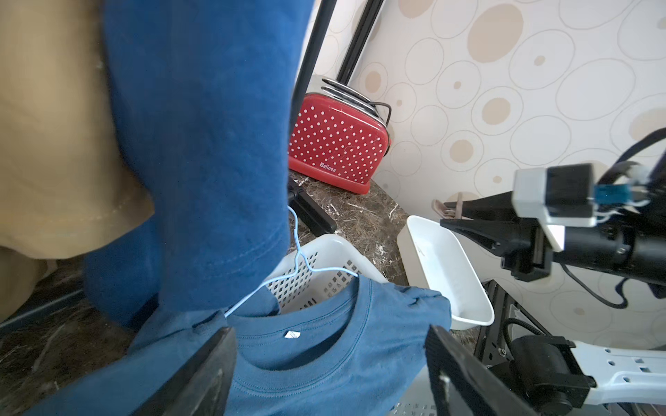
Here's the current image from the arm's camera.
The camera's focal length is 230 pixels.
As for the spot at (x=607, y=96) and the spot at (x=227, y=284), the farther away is the spot at (x=607, y=96).
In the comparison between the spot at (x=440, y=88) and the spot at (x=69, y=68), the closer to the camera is the spot at (x=69, y=68).
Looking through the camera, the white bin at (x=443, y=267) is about 60cm away.
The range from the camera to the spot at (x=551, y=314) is 61cm.
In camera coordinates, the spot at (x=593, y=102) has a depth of 47cm.
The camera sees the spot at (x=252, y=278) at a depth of 9cm.
